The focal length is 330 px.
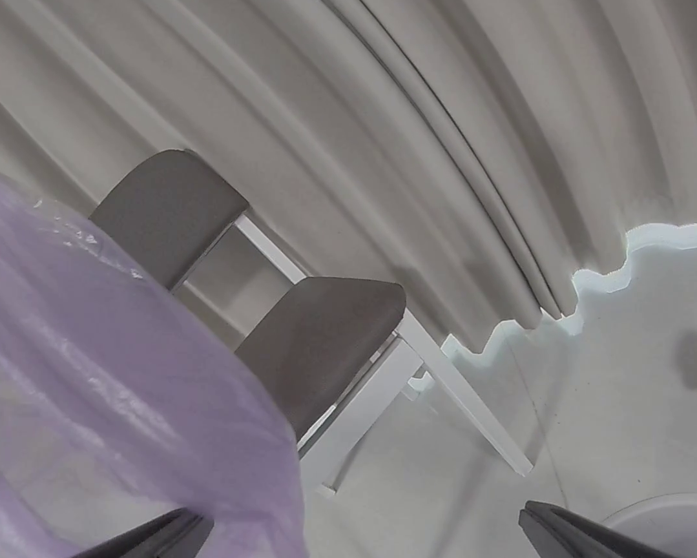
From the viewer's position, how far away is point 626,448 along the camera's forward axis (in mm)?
382

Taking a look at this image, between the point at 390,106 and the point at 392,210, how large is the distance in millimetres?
192

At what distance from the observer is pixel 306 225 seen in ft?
2.263

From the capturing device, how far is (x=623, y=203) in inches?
23.14

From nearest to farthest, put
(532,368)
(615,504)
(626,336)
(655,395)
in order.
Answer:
(615,504), (655,395), (626,336), (532,368)

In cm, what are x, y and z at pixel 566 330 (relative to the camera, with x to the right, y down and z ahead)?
(48.1, 9.8, 64.4)

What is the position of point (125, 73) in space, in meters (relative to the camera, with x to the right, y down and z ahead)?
(-0.405, -0.394, 0.516)

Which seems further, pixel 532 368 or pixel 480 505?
pixel 532 368

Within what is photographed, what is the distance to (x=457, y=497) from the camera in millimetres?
520

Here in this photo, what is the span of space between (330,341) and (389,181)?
38.8cm

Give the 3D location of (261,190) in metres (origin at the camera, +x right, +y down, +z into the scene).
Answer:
(-0.167, -0.175, 0.645)

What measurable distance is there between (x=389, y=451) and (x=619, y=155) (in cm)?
81.6

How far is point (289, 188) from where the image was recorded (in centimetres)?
66.6

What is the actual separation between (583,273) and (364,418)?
701mm

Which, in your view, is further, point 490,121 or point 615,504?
point 490,121

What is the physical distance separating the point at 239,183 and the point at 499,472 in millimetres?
726

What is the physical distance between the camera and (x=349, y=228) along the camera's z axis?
71.9 cm

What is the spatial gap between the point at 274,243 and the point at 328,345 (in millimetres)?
372

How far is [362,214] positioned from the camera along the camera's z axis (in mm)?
647

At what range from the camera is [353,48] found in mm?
462

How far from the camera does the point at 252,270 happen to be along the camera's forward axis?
77.7 centimetres

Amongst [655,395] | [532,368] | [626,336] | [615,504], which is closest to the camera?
[615,504]

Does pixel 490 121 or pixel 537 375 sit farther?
pixel 537 375
